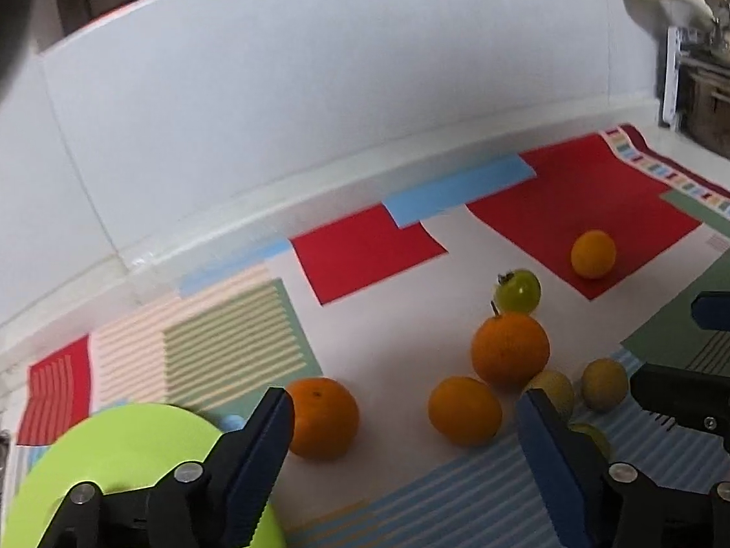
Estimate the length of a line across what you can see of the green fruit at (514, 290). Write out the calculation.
Real size: about 2.8 cm
Endpoints: (495, 289), (541, 292)
Apparent size = sqrt((541 - 495)^2 + (292 - 289)^2) = 46 px
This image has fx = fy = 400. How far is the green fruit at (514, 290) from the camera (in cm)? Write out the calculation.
Depth = focal length * real size / apparent size = 400 * 2.8 / 46 = 24.3 cm
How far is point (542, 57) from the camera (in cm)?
36.2
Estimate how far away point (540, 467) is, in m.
0.09
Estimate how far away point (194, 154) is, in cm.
26.9
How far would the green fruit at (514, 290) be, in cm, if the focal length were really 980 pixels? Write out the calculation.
Depth = focal length * real size / apparent size = 980 * 2.8 / 46 = 59.7 cm
